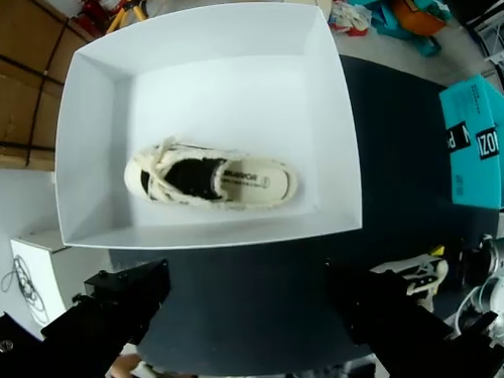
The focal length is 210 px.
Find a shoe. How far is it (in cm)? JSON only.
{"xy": [172, 172], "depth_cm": 28.4}
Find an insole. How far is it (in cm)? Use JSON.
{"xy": [251, 182], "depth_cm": 31.3}
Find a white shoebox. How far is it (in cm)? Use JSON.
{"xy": [244, 78], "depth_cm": 33.5}
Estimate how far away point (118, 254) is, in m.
0.345
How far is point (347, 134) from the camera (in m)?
0.212
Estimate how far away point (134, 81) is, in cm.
33.7
